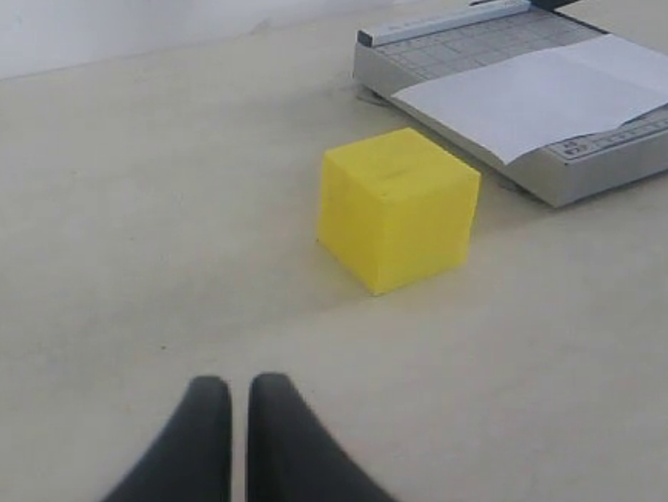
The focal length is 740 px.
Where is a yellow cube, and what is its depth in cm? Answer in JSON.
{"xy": [396, 197], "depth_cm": 36.8}
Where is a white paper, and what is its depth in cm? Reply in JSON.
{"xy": [519, 105], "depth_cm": 49.7}
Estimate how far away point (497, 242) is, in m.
0.44
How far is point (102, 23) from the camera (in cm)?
64.6
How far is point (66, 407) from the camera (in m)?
0.34
